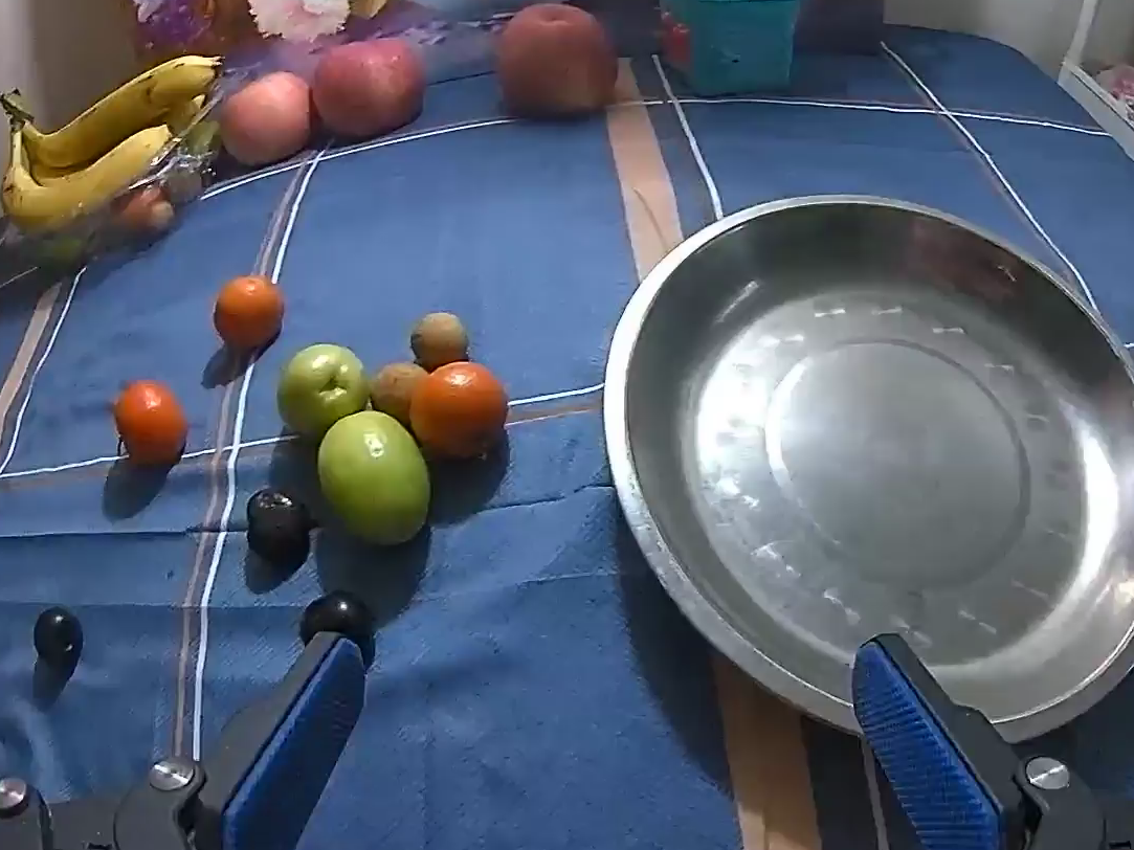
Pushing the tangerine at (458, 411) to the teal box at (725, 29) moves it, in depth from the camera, farther
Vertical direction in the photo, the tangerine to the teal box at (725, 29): up.
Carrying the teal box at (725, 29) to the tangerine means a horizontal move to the left in the frame.
